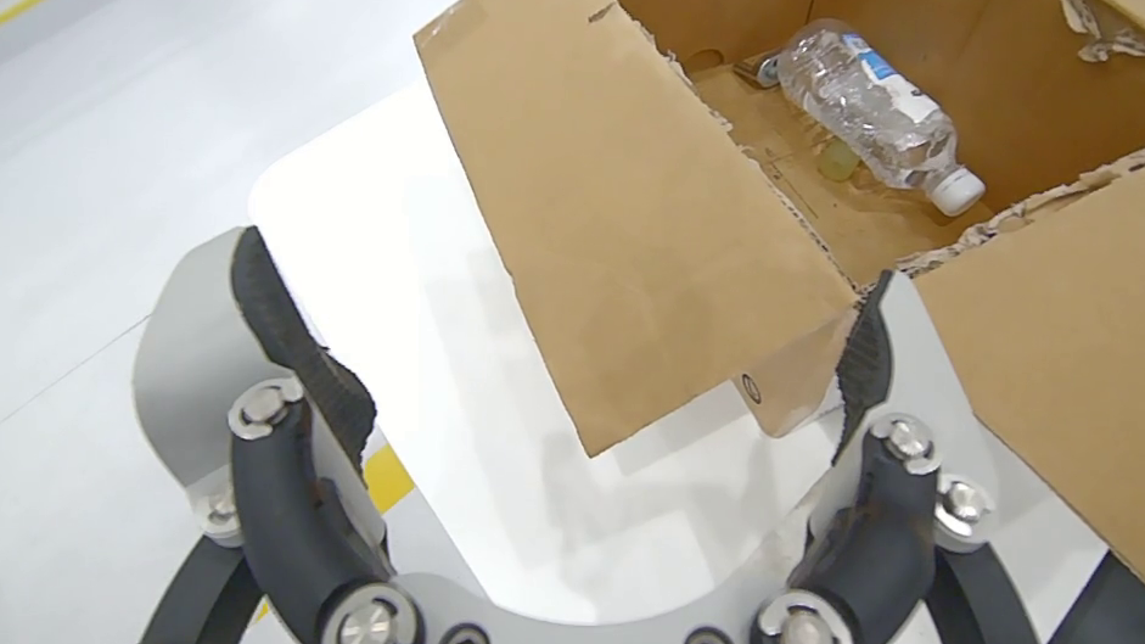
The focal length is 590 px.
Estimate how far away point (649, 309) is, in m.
0.232
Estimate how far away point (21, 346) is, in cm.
116.6
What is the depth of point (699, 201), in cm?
24.5
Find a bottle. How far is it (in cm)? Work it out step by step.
Position in the image: (881, 122)
Edge pixels: (782, 53), (964, 211)
Size in pixels = √((964 - 782)² + (211 - 53)²) = 241 px
Physical size ≈ 18.0 cm
Depth = focal length × physical size / size in pixels = 590 × 18.0 / 241 = 44.1 cm
